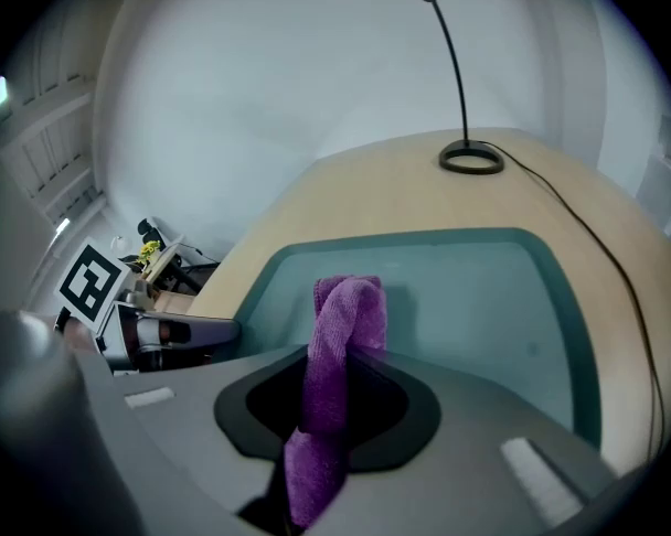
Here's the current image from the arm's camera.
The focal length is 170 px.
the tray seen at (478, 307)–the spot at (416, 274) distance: 62 mm
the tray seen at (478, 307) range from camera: 110 mm
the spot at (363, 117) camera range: 527 mm
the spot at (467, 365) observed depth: 89 mm
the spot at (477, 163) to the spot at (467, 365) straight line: 371 mm
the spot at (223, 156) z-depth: 764 mm
